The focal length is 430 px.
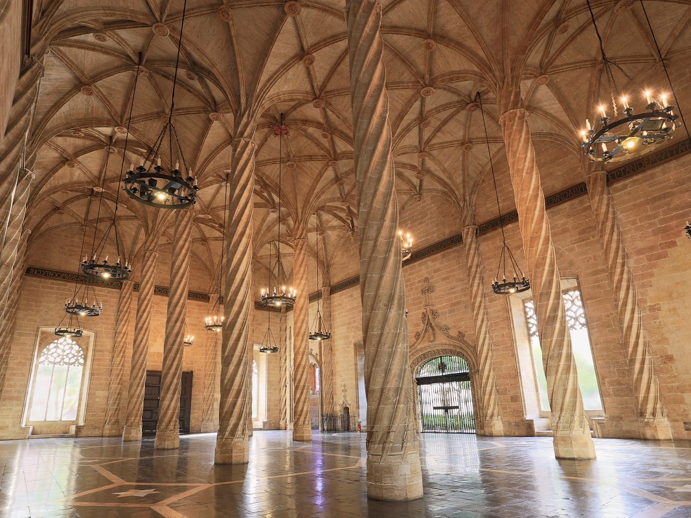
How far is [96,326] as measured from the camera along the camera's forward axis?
20956mm

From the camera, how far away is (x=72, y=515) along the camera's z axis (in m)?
4.36

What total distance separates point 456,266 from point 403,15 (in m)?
9.83

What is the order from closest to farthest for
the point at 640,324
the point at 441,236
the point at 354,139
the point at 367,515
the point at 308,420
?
1. the point at 367,515
2. the point at 354,139
3. the point at 640,324
4. the point at 308,420
5. the point at 441,236

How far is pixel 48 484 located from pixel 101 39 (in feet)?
35.3

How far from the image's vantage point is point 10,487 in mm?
6091

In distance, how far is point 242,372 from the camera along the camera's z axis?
372 inches

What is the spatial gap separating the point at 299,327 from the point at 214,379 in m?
9.13

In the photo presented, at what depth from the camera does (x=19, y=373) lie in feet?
60.8

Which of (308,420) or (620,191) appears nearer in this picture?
(620,191)

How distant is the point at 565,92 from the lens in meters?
13.9

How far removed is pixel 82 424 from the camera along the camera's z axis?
19.4 m

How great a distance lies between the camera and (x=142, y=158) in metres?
16.3

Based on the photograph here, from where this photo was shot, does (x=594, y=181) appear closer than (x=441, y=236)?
Yes

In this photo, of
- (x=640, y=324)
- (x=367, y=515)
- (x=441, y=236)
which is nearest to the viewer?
(x=367, y=515)

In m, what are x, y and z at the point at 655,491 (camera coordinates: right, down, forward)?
(3.37, 2.53, 4.74)

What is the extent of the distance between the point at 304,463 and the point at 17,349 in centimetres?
1695

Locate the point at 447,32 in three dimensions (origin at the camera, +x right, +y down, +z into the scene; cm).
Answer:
(282, -629, 1203)

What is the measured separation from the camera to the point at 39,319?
19608 mm

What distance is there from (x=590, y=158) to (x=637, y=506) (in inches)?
246

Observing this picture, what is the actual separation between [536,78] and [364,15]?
8.40 m

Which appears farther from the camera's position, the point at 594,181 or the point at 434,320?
the point at 434,320

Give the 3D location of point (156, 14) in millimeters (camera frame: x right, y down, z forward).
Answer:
(-4677, -6044, 10620)
